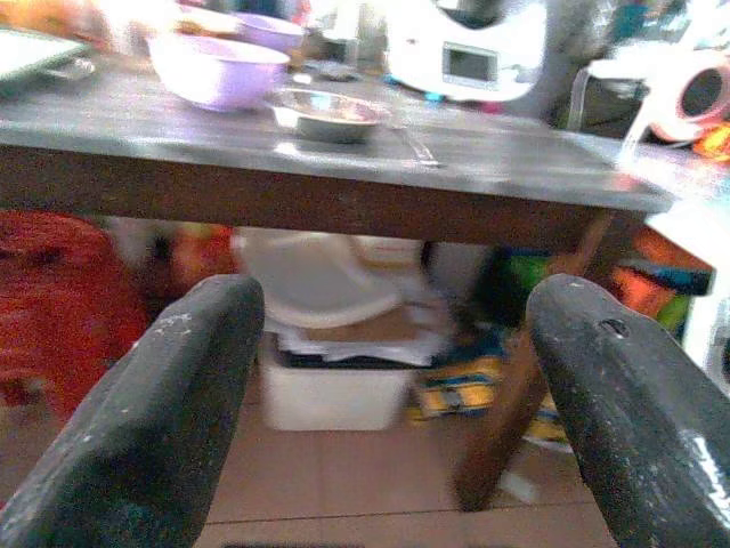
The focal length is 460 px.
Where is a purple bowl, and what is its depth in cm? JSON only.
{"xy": [280, 34], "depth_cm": 81.4}
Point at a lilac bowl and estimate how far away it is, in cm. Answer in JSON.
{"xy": [219, 74], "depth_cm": 47.3}
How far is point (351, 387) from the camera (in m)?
0.952
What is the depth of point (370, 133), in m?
0.494
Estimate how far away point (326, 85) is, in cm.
78.5
